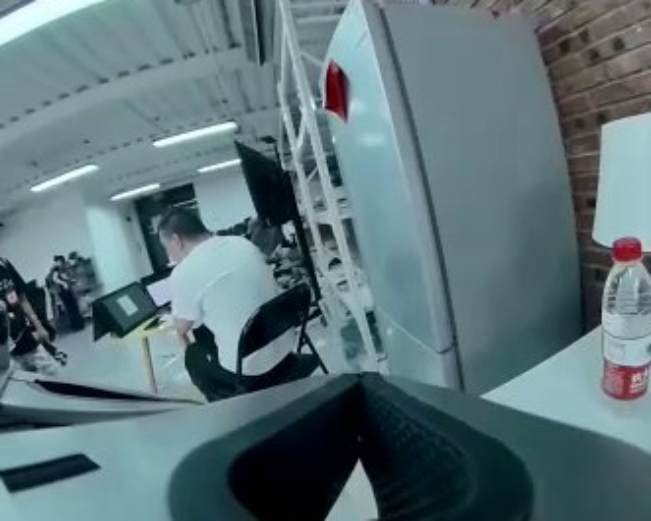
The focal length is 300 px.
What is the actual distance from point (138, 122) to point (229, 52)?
1980 mm

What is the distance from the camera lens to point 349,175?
3.091 ft

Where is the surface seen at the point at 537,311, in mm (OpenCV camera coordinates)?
(570, 153, 691)

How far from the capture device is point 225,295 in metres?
1.149

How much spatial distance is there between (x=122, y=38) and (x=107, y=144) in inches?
105.59

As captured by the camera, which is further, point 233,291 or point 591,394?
point 233,291

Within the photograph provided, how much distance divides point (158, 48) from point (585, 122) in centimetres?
328.3

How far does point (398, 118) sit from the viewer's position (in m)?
0.543

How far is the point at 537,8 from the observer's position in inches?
22.53

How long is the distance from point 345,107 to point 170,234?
908 mm

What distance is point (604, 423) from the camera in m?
0.256

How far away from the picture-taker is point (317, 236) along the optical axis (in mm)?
2084

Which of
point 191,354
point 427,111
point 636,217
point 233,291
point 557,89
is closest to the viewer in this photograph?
point 636,217

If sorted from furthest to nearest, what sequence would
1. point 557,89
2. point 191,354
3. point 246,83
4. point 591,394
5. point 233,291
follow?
point 246,83
point 191,354
point 233,291
point 557,89
point 591,394

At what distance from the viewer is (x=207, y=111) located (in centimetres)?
399.3

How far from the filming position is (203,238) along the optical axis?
124.9 cm

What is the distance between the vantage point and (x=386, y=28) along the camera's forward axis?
0.514m

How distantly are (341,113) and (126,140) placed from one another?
4906mm

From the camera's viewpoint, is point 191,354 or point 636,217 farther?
point 191,354

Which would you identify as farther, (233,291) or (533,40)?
(233,291)

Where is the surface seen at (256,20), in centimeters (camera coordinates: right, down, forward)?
(-56.9, -178.0, 182.3)

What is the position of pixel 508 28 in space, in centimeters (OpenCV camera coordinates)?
(48.0, -61.9, 56.5)

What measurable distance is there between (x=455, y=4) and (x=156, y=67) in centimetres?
300.9
